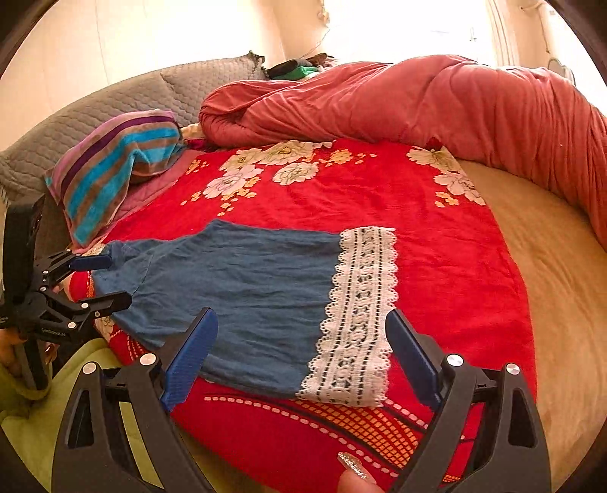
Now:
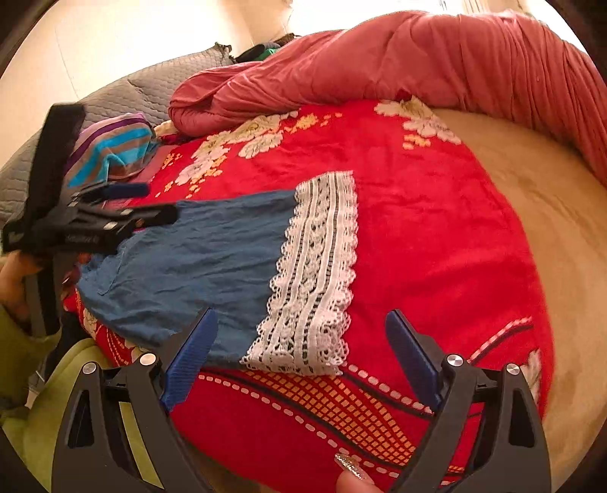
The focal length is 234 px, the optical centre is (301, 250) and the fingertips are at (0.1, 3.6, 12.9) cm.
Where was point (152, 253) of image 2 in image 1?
[185, 270]
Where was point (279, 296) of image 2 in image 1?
[329, 339]
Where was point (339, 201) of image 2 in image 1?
[382, 257]
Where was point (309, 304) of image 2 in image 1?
[362, 351]
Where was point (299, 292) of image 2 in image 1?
[349, 338]
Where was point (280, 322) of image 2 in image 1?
[333, 362]
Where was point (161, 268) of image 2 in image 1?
[197, 289]
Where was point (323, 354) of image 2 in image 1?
[374, 392]
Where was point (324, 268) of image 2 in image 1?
[373, 320]
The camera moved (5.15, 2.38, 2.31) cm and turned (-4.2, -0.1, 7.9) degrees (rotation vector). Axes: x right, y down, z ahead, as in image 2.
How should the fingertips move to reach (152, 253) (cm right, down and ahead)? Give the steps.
Same point in image 1: (185, 270)
Lens distortion: too large to triangulate
Depth by eye ≈ 28.4 cm
Right of the camera ≈ -21.2 cm
Down from the camera ≈ 0.5 cm
From the fingertips = (right, down, depth) - fingertips = (-21.2, 0.5, 28.4) - (0.1, 3.6, 12.9) = (-21.3, -3.1, 15.5) cm
Between the fingers? no
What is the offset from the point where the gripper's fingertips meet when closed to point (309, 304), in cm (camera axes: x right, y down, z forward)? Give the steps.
Same point in image 1: (362, 351)
Lens distortion: too large to triangulate
Depth by eye ≈ 14.4 cm
Right of the camera = (x - centre x) × depth / focal length = (309 - 301) × 14.4 / 234 = 0.5 cm
Down from the camera = (y - centre y) × depth / focal length = (304 - 250) × 14.4 / 234 = 3.3 cm
From the fingertips = (right, down, depth) - fingertips = (0.5, 3.3, 14.4) - (0.1, 3.6, 12.9) = (0.4, -0.3, 1.5) cm
Between the fingers? maybe
